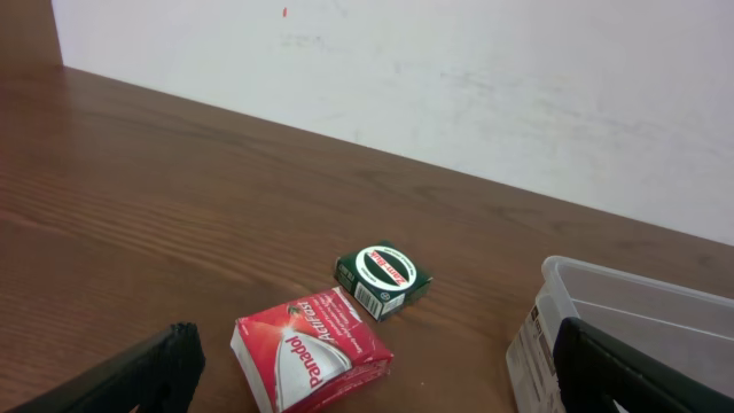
Q: Give the horizontal offset in the image from the fingertips to the red box at <312, 353>. Answer in centimeters. Roughly is fine.
A: Left 4 cm.
Q: How much more forward travel do the fingers need to be level with the red box at <312, 353> in centimeters? Roughly is fine.
A: 10 cm.
Q: Determine if the end effector, advanced 10 cm along its pointing direction, would still be short of the green box at <379, 274>.
A: Yes.
Q: The red box at <312, 353> - up or down from the gripper axis in the wrist image?
A: Down.
